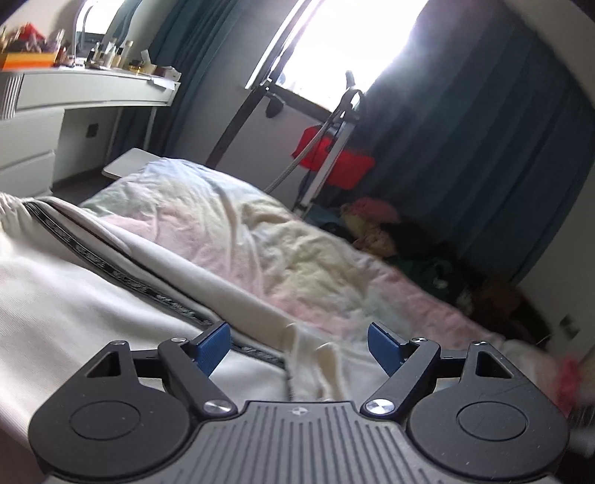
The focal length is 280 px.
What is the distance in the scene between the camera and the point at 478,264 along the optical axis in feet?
5.158

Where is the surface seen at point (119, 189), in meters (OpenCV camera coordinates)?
(-0.320, -0.116, 0.406)

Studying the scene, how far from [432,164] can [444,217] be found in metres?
0.337

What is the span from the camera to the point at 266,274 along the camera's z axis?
17.43 inches

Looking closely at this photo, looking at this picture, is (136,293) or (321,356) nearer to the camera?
(136,293)

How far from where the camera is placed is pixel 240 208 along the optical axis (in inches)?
20.24

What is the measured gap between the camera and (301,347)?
1.033 ft

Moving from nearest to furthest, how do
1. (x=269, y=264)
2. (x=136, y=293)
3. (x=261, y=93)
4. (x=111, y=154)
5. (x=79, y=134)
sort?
(x=136, y=293), (x=269, y=264), (x=261, y=93), (x=79, y=134), (x=111, y=154)

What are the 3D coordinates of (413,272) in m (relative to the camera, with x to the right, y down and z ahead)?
(0.540, 0.085, 1.217)

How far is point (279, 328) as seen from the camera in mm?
330

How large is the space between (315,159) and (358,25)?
1.060 meters

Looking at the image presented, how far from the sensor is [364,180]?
1540 mm

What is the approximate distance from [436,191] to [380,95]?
65.6 centimetres

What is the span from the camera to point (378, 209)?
4.660 feet

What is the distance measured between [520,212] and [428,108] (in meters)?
0.929

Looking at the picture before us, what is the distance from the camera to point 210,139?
1637mm

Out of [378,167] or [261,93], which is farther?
[378,167]

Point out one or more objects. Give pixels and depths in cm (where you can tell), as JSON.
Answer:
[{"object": "puckered cream cuff", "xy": [316, 357], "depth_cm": 31.3}, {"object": "white dresser", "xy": [74, 101]}, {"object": "cream trousers", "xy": [74, 298], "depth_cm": 17.3}]
